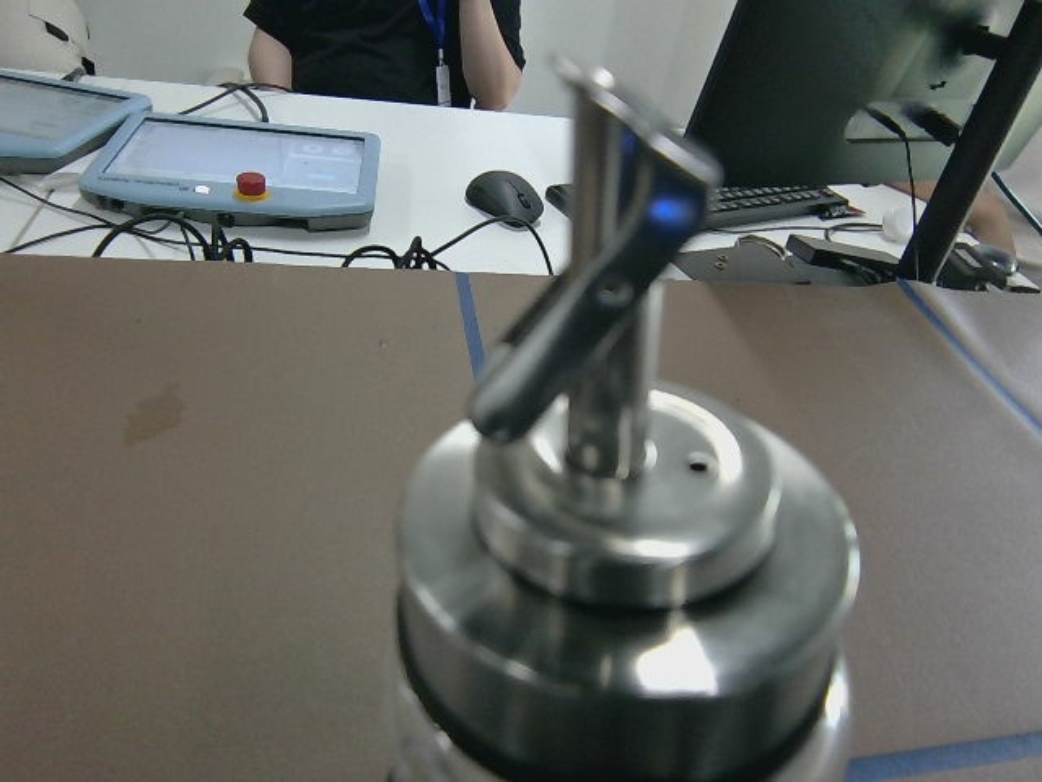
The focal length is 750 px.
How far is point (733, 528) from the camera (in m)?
0.14
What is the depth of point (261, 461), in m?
0.40
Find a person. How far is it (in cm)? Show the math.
Location: (385, 39)
Edge pixels: (248, 56), (525, 56)
Size in the image = 525 − 248 = 277 px
Actual size ≈ 56.6 cm
Depth = focal length × actual size / size in the image = 750 × 56.6 / 277 = 153.2 cm
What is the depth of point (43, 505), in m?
0.36
